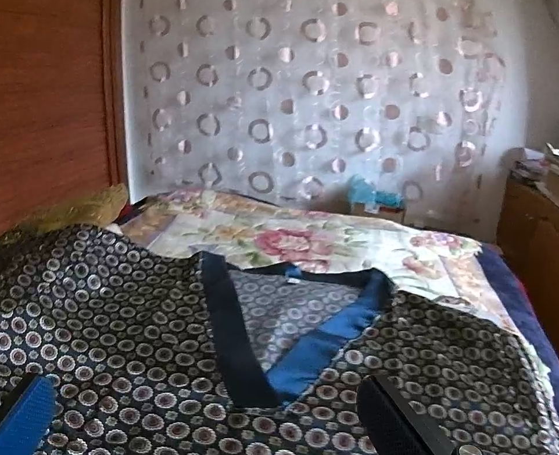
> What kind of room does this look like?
A bedroom
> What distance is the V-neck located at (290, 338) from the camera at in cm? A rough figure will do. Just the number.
34
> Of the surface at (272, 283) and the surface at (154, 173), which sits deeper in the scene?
surface at (154, 173)
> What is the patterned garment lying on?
The patterned garment is lying on a bed.
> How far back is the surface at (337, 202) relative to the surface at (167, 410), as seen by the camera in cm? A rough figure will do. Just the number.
193
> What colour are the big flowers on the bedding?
Pink
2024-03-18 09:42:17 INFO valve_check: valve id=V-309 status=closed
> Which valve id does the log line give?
V-309
